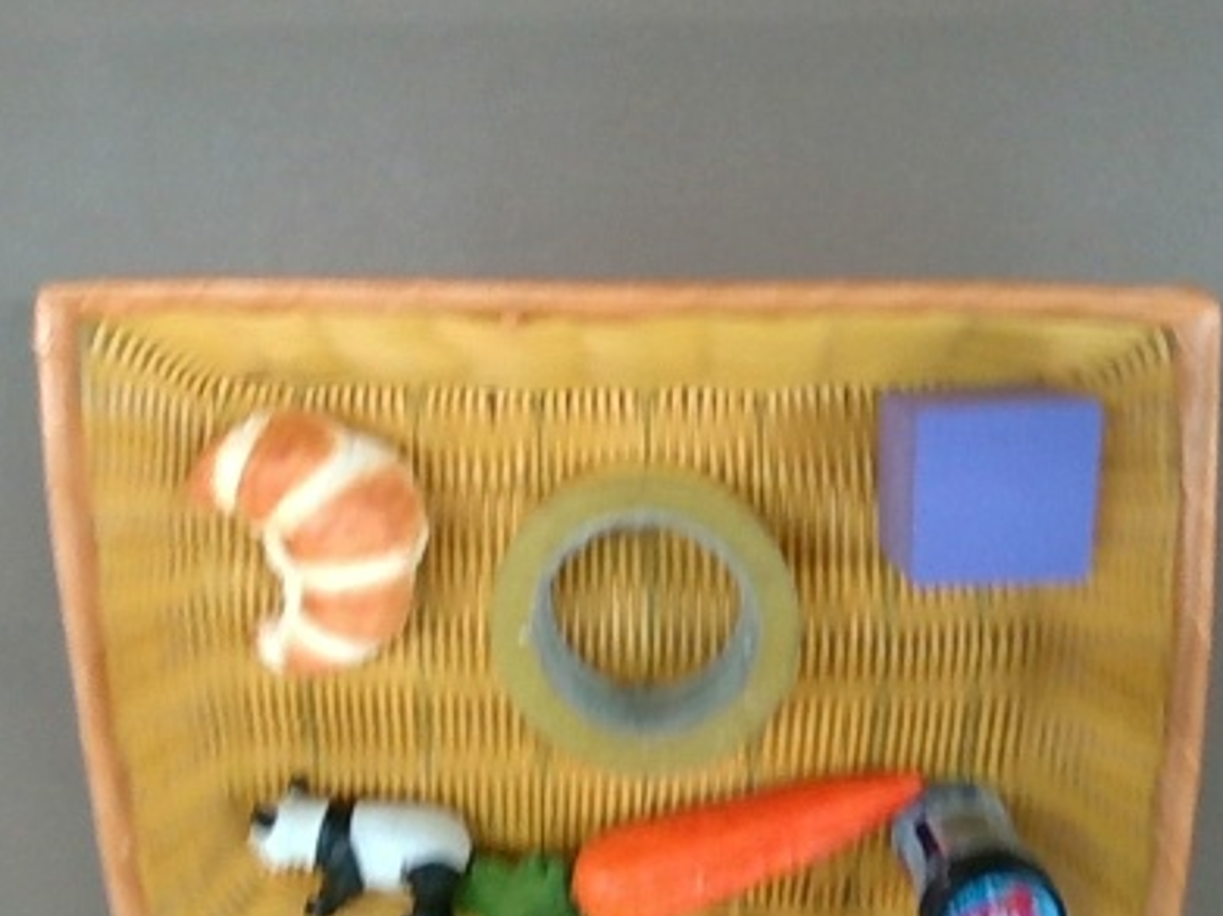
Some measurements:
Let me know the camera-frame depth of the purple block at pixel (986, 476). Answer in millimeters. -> Approximately 402 mm.
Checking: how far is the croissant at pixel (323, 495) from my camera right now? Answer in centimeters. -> About 43 cm from the camera.
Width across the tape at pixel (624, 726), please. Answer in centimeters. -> My estimate is 11 cm.
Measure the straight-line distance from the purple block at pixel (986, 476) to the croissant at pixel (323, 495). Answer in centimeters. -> About 23 cm.
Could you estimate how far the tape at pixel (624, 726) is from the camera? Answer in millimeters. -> Looks like 449 mm.
